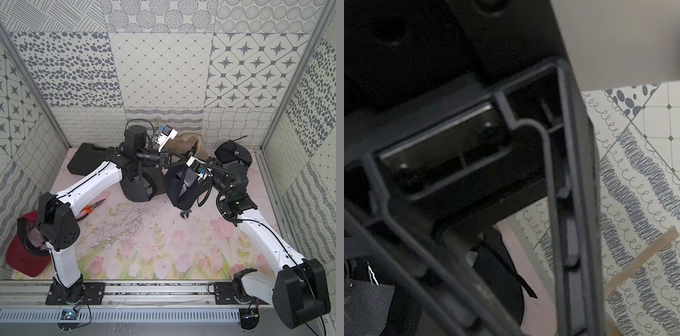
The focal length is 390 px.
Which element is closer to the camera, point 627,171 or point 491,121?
point 491,121

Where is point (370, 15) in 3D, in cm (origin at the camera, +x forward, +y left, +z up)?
(9.9, 2.8, 3.0)

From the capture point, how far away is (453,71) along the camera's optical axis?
0.113 meters

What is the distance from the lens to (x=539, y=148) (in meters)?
0.111

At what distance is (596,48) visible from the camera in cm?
11.6

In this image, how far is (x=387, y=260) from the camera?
10.2 cm

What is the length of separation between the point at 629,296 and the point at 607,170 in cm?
18.3

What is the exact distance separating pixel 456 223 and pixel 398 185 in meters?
0.020

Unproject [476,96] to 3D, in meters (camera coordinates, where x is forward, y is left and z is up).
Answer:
(0.106, 0.007, 0.017)

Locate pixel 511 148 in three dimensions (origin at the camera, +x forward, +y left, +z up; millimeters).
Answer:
(109, -1, 5)

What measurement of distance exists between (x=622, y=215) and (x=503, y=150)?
0.494 metres

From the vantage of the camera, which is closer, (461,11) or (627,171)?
(461,11)

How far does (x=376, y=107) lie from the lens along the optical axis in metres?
0.116

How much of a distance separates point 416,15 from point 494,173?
3.9 cm

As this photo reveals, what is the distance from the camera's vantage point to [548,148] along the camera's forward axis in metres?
0.100

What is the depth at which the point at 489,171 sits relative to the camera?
0.113 metres

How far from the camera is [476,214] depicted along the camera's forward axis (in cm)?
12.4

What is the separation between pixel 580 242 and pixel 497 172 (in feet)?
0.109

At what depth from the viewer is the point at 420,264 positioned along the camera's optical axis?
0.339 feet
